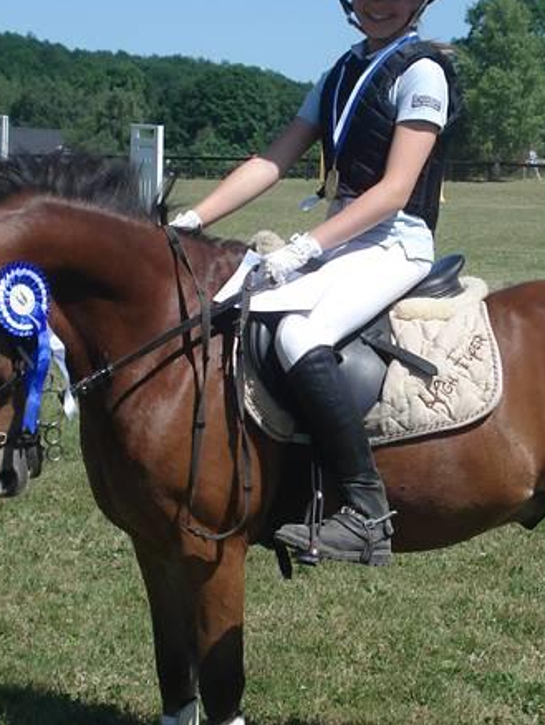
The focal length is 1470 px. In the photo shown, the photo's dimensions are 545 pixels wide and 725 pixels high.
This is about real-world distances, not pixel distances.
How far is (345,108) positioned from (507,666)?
3.05m

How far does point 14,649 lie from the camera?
7033 mm

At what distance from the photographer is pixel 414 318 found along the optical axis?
519 centimetres

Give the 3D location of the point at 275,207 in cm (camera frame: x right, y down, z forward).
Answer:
(9, -418, 3964)

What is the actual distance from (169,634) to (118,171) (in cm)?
170

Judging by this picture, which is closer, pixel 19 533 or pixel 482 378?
pixel 482 378

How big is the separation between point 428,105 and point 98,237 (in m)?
1.18

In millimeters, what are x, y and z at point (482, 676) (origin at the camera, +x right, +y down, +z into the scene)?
(965, 1439, 6716)

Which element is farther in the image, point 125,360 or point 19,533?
point 19,533

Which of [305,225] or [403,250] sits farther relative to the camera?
[305,225]

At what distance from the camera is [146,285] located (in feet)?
16.4

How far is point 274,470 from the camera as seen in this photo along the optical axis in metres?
5.09

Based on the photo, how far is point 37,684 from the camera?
6.64 m

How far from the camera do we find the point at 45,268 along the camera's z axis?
16.0ft

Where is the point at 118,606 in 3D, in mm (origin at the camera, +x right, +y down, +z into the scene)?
(-788, 1255, 7653)

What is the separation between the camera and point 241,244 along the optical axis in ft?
17.7

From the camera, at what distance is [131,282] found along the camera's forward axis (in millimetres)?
4992

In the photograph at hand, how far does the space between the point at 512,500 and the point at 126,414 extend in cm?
144

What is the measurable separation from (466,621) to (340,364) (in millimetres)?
2938

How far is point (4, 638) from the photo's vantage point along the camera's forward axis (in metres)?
7.21

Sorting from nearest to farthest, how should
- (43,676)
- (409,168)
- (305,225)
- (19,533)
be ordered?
(409,168)
(43,676)
(19,533)
(305,225)

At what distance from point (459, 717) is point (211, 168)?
56256mm

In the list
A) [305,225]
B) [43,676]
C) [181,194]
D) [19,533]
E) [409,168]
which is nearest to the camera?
[409,168]
